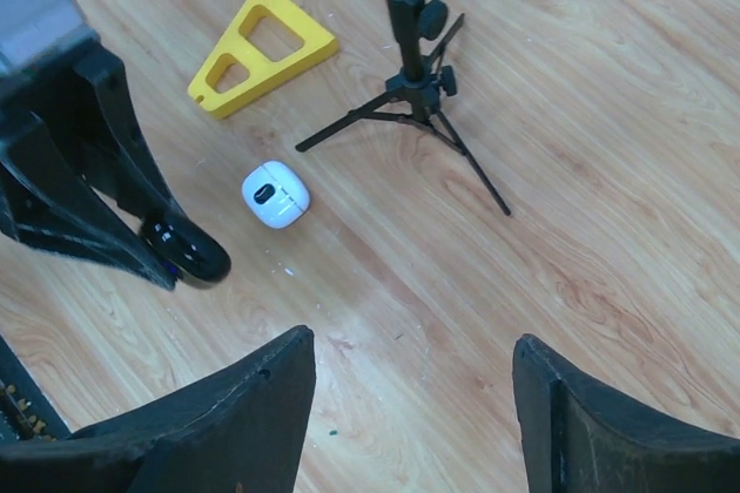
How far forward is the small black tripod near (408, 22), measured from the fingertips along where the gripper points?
That'd be 221mm.
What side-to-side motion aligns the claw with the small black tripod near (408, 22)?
Should be 9mm to the left.
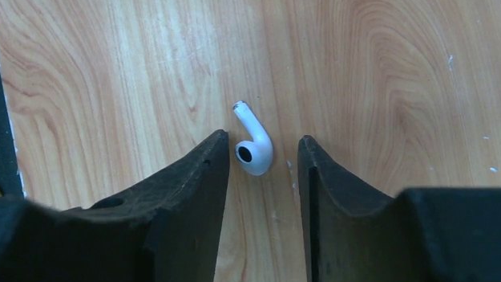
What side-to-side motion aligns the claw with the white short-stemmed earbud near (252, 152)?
Should be 4mm to the left.
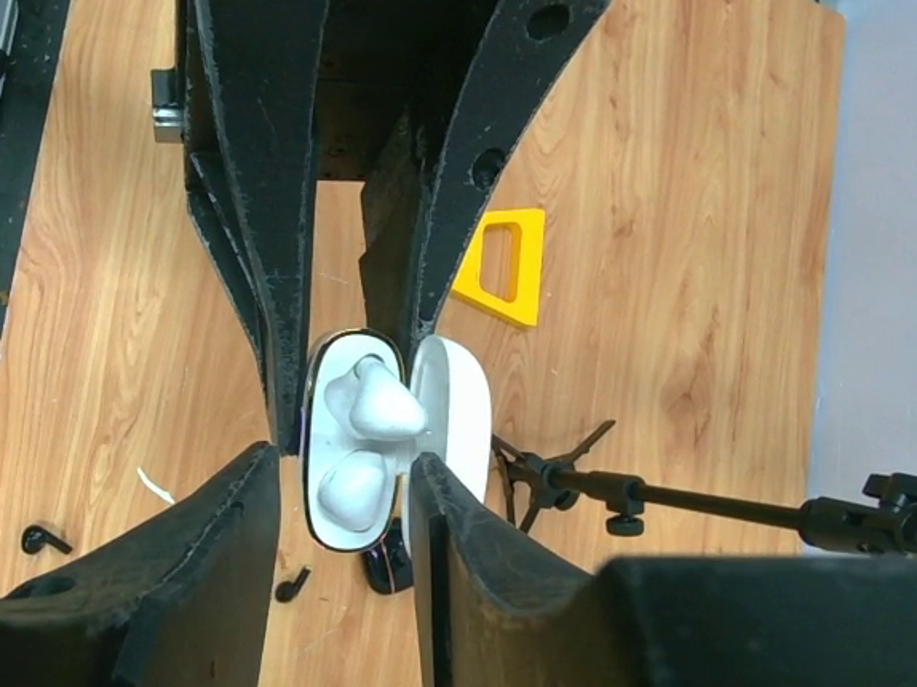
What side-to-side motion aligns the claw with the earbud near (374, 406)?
Should be 7mm to the right.
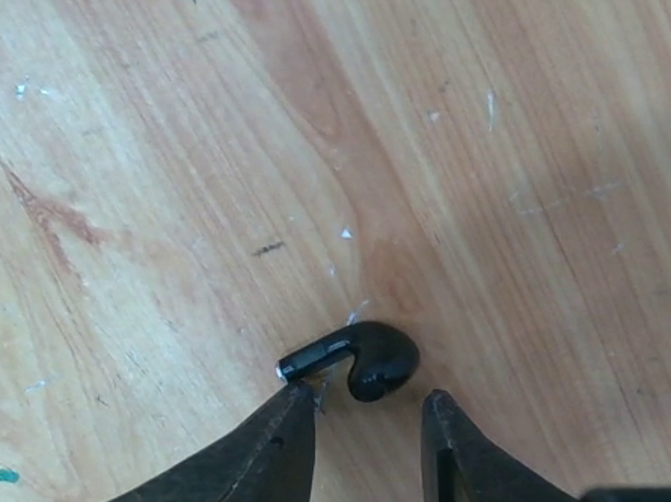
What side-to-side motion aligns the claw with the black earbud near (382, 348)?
Should be 4mm to the right.
